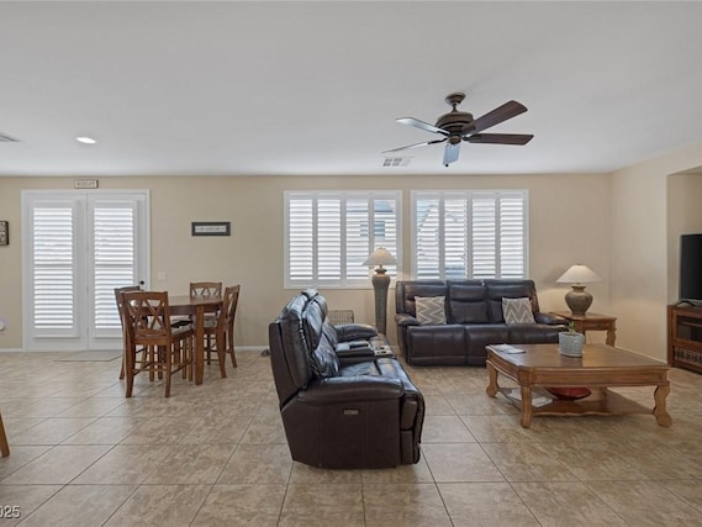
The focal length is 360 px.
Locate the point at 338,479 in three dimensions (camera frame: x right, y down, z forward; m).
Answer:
(-0.08, 1.34, 2.22)

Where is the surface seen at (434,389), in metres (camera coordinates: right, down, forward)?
(0.89, 1.34, 3.80)

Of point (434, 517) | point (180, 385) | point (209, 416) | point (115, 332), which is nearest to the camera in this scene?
point (434, 517)

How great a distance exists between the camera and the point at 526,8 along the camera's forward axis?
190cm

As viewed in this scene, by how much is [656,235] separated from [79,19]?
20.4 feet

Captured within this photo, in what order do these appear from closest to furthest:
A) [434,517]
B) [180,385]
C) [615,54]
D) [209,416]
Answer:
[434,517] → [615,54] → [209,416] → [180,385]

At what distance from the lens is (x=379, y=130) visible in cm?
361

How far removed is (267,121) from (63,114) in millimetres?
1768

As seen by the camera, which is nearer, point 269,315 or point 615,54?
point 615,54

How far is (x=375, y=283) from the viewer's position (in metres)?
5.12

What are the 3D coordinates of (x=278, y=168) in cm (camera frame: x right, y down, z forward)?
(-104, -135, 507)

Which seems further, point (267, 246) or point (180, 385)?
point (267, 246)

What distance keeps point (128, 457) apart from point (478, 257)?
16.2 feet

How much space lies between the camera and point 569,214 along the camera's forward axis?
18.3 ft

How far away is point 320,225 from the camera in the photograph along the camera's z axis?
5.54m

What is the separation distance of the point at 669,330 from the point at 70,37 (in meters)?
6.51

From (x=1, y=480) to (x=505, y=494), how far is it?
3.10m

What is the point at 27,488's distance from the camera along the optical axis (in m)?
2.14

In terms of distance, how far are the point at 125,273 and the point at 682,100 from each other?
6851 mm

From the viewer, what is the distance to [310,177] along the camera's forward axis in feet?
18.1

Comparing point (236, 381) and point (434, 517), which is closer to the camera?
point (434, 517)

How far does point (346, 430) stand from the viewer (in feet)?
7.46

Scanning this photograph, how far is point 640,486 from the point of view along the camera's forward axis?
2.15 m
